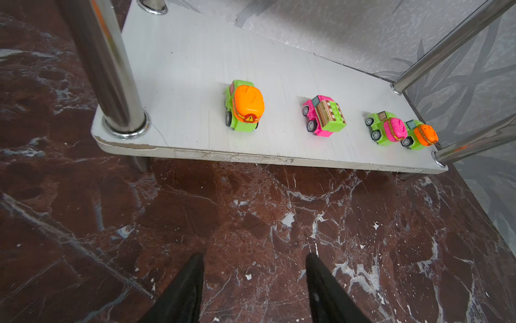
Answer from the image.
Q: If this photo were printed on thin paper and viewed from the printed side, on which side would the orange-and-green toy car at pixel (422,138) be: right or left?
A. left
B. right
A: B
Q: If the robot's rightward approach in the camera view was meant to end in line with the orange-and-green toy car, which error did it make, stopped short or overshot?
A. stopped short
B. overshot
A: A
